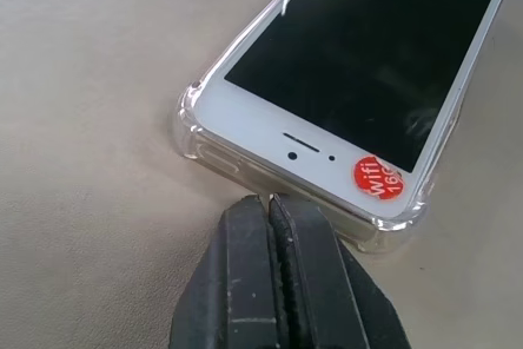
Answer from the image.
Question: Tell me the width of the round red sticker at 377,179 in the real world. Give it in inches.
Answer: Looks like 0.4 in.

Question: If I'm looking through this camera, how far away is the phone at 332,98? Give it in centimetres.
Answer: The phone at 332,98 sits about 11.1 cm away.

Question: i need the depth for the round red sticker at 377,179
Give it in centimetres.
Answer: That's 9.9 cm.

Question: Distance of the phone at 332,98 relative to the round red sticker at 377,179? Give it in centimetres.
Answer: I get 2.4 cm.

